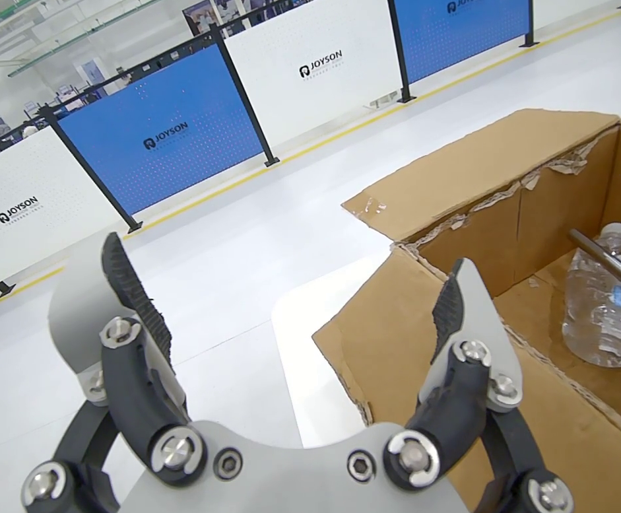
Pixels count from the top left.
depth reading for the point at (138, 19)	7.09 m
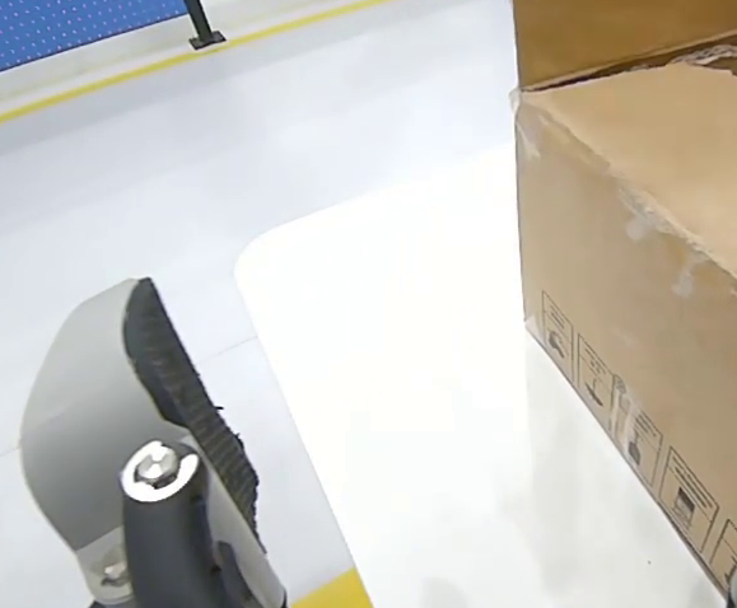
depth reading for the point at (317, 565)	1.02 m
